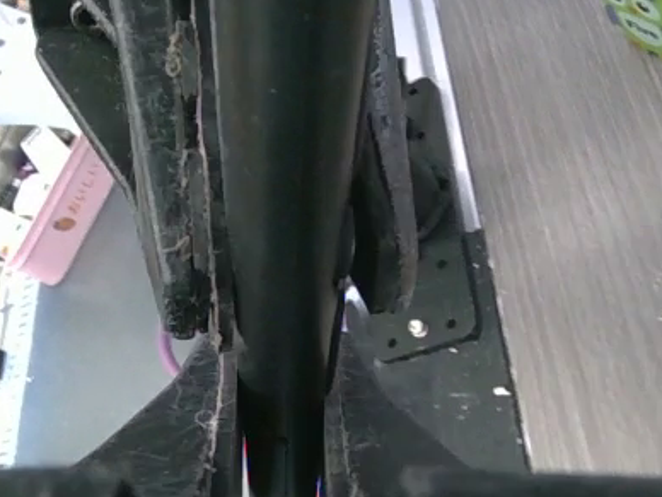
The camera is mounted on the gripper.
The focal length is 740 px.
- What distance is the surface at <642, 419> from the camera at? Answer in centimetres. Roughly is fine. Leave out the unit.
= 36
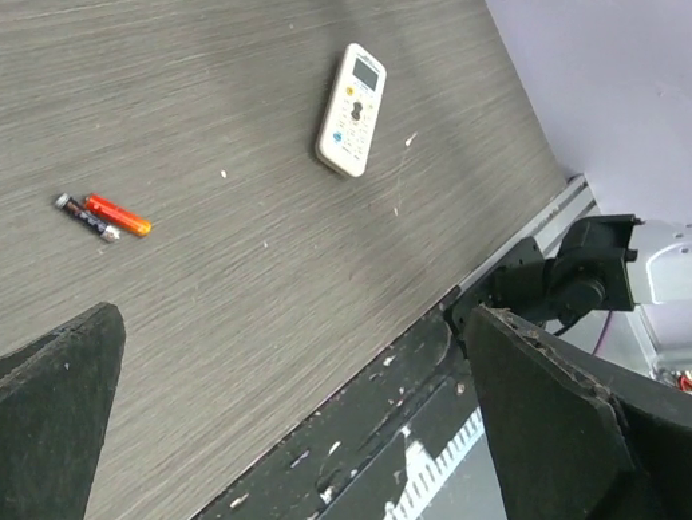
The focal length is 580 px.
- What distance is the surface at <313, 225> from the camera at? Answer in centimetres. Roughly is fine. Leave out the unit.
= 48
